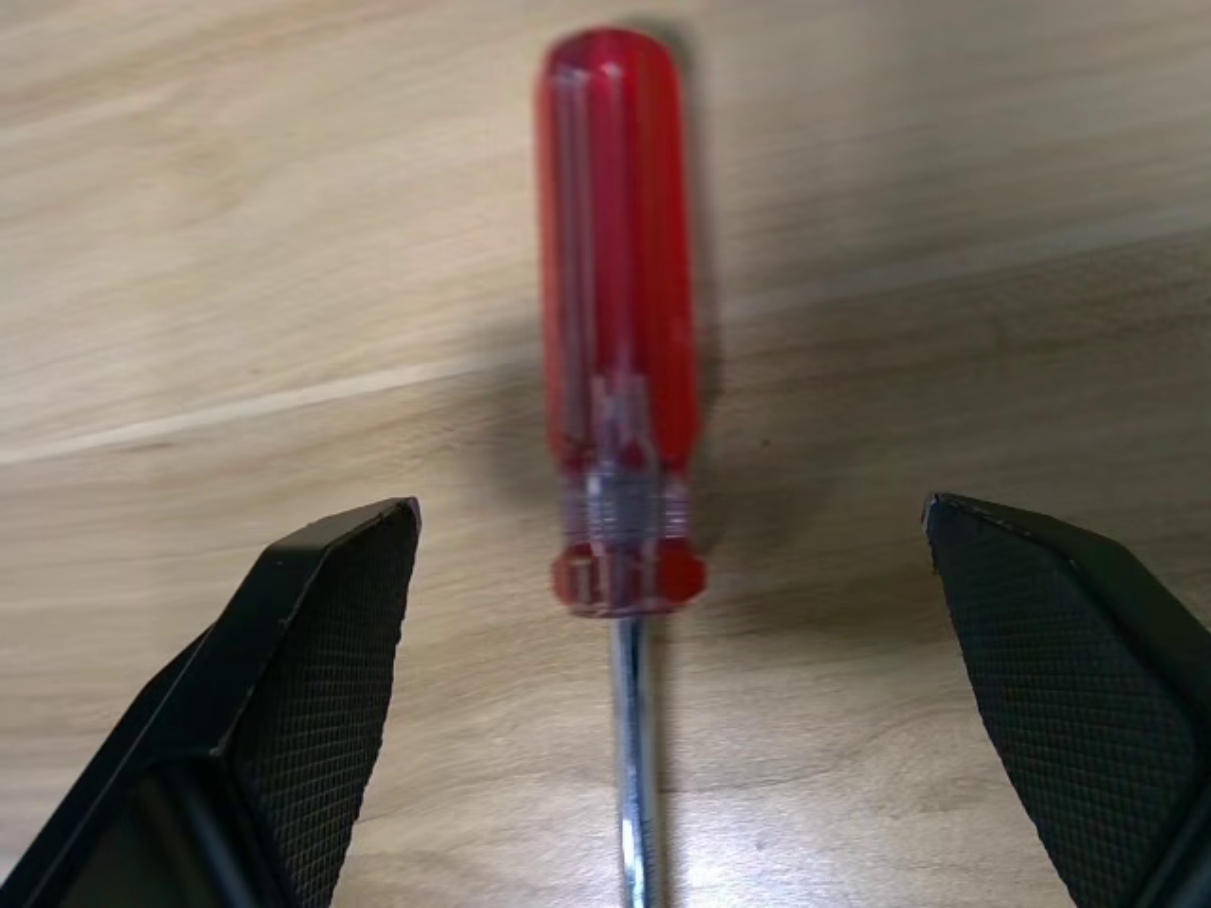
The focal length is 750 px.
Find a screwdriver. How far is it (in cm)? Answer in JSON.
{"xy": [612, 161], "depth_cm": 11.3}
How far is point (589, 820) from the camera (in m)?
0.12
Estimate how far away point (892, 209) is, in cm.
12.0
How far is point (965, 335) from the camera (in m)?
0.12
